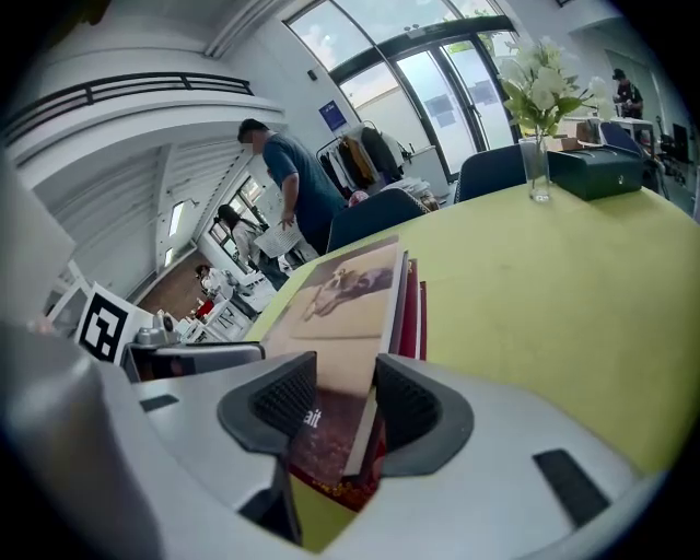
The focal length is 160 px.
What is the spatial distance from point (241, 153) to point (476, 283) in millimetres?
4160

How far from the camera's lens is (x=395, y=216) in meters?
0.492

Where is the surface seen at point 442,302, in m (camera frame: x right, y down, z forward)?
(0.130, 0.040, 0.208)

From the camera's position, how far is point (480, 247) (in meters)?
0.236

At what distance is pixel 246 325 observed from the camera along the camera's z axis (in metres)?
3.061

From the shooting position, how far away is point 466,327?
6.43 inches

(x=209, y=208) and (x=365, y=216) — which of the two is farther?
(x=209, y=208)

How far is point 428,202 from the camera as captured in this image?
1588 mm

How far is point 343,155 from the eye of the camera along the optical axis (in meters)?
2.082

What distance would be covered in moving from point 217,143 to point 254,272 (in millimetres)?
3778

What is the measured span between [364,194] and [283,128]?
2093 mm

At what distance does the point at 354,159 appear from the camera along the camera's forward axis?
2056 millimetres

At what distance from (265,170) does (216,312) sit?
284.9 cm

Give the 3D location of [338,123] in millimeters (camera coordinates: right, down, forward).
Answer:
(-162, -2400, 2072)

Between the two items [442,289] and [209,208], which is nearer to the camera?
[442,289]

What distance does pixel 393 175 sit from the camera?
2.135m
